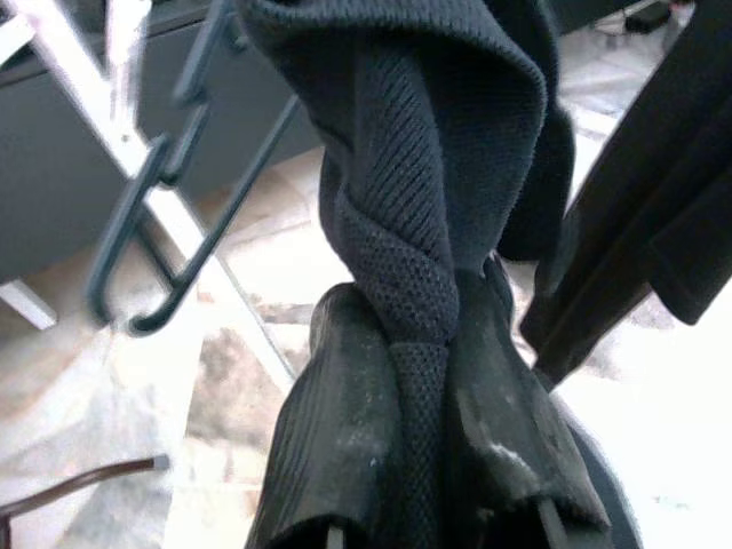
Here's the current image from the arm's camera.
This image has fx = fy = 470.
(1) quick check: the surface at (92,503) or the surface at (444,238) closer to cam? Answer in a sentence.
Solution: Comparing the surface at (92,503) with the surface at (444,238), the nearer to the camera is the surface at (444,238).
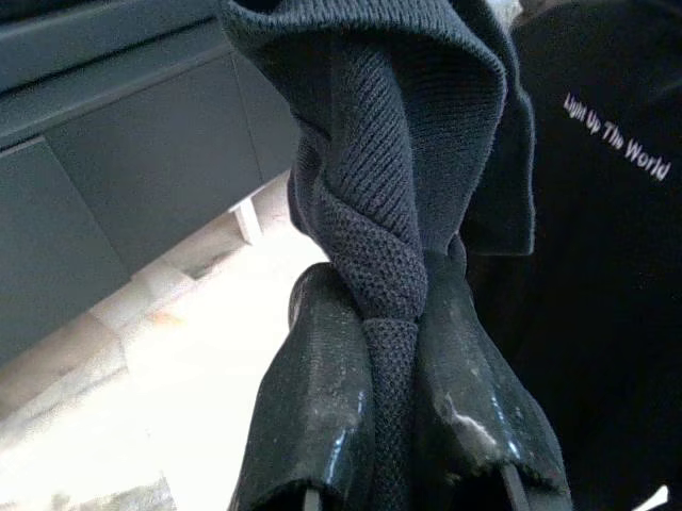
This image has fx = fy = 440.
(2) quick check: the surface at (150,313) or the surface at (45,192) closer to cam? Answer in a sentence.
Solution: Comparing the surface at (150,313) with the surface at (45,192), the nearer to the camera is the surface at (45,192).
